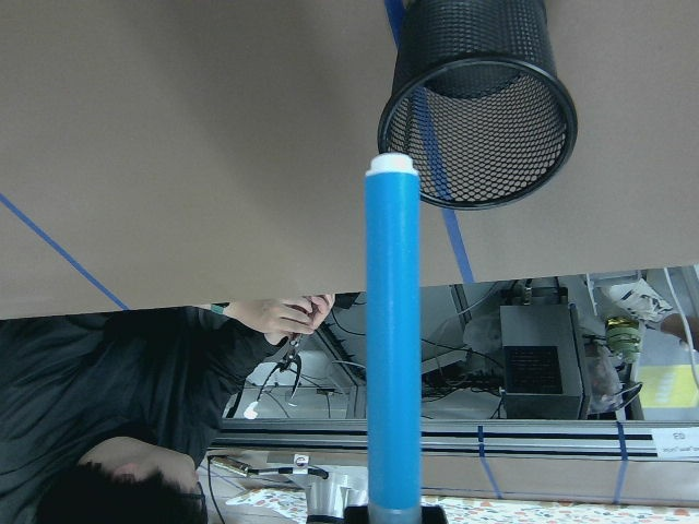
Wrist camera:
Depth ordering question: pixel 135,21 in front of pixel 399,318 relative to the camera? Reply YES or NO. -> NO
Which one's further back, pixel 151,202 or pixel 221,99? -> pixel 151,202
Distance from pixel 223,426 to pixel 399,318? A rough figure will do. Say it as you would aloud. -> one hundred twenty-nine centimetres
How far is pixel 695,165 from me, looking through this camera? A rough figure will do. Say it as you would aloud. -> thirty-five centimetres
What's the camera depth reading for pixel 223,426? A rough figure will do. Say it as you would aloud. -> one hundred thirty centimetres
